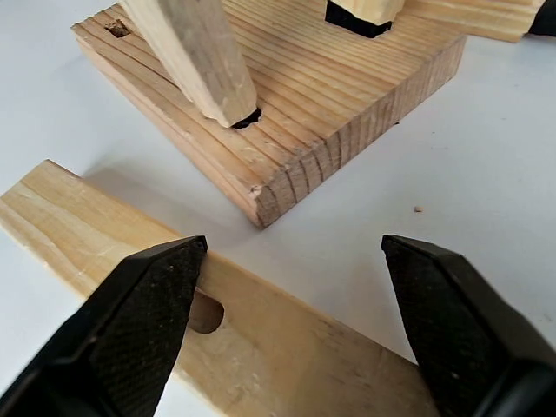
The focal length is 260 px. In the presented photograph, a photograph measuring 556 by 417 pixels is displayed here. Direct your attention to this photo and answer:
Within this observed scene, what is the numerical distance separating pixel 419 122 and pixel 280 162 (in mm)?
93

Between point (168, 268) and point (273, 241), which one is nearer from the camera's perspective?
point (168, 268)

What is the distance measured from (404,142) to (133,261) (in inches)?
5.42

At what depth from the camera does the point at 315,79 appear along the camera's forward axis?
13.5cm

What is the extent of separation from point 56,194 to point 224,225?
77mm

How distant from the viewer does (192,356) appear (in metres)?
0.081

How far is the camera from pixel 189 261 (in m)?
0.088

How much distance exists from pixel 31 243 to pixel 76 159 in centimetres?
7.6

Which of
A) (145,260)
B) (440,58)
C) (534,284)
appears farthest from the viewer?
(440,58)

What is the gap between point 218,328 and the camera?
0.084 meters

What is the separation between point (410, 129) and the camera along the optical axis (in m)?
0.147

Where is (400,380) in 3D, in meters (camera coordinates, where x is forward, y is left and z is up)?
(0.071, -0.031, -0.042)

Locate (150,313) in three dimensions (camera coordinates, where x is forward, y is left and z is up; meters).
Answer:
(0.065, 0.033, -0.022)

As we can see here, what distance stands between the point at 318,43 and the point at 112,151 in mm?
139

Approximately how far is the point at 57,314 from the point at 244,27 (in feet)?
0.625

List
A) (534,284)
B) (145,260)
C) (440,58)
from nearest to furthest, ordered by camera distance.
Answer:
(145,260) < (534,284) < (440,58)

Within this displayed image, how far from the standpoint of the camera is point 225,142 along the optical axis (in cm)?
11.8

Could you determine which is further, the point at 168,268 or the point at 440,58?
the point at 440,58

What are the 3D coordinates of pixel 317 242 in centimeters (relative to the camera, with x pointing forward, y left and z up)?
(11.4, -1.4, -0.8)

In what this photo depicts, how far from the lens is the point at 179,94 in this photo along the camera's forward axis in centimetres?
13.9

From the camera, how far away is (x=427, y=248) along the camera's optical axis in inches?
3.02

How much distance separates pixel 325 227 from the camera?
0.118 metres

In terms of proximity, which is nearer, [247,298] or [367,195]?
[247,298]
